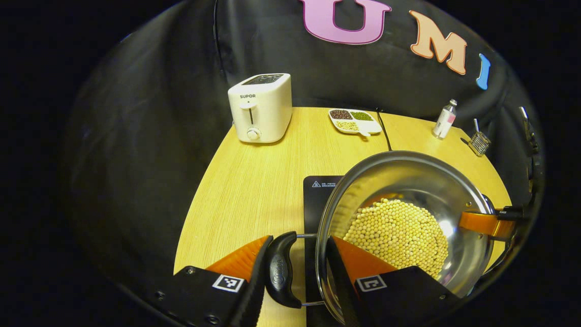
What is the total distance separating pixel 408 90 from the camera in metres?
0.45

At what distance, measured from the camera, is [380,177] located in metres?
0.18

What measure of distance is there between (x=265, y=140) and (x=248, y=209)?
202 mm

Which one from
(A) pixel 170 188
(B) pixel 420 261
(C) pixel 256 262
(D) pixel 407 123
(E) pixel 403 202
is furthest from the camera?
(D) pixel 407 123

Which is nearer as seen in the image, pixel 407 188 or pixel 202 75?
pixel 407 188

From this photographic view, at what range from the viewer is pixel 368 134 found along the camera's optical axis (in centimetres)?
39.5

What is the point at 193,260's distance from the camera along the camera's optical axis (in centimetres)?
19.5

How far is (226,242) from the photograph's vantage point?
0.742 ft

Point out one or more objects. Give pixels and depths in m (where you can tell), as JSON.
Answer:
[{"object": "toaster", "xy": [260, 108], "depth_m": 0.333}, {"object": "bottle", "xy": [444, 119]}, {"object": "black handle", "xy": [280, 276], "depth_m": 0.084}, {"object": "wire holder", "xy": [479, 143]}, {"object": "pot", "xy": [407, 228]}, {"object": "cooktop", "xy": [318, 197], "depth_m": 0.236}]

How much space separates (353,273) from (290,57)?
636 millimetres

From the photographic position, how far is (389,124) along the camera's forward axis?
47.5 centimetres

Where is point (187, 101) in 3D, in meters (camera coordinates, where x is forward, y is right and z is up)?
(0.345, -0.279, 0.191)

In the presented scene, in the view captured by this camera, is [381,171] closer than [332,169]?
Yes

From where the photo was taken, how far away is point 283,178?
0.33m

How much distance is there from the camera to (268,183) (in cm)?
32.0

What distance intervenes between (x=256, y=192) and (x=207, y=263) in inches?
7.03

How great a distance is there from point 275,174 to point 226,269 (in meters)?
0.27

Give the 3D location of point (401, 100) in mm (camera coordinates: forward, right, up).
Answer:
(502, 443, 297)
